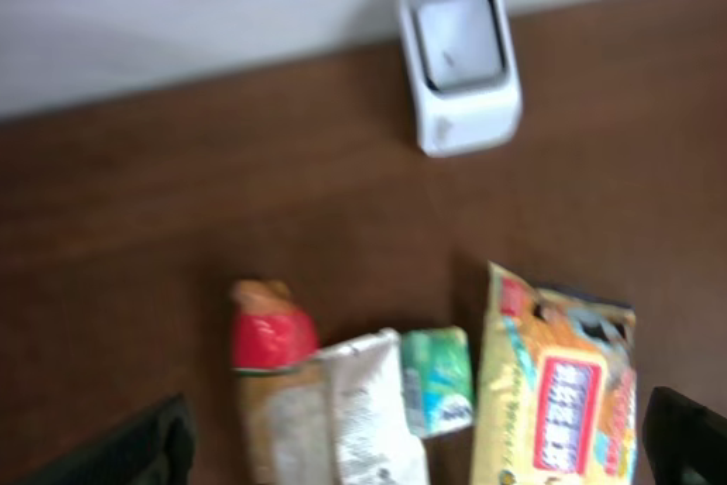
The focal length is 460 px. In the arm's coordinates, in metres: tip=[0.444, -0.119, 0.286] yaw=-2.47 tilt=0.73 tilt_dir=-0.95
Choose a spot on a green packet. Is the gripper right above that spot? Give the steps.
Green packet: at (436, 347)
Spot straight below the gripper: (402, 393)
Error right in the picture ~ 0.025 m
Error up in the picture ~ 0.034 m
Picture right, in the arm's axes = (cos(yaw), sin(yaw)) = (cos(-2.47), sin(-2.47)) = (-0.783, -0.622)
Picture up, in the arm's axes = (-sin(yaw), cos(yaw)) = (0.622, -0.783)
Move = error right * picture right + error up * picture up = 0.025 * (-0.783, -0.622) + 0.034 * (0.622, -0.783) = (0.002, -0.042) m
Goal = tip + move = (0.444, -0.119) + (0.002, -0.042) = (0.446, -0.161) m
Length of the move = sqrt(0.002**2 + (-0.042)**2) = 0.042 m
Lined up (within 0.02 m)? 0.042 >= 0.02, so no
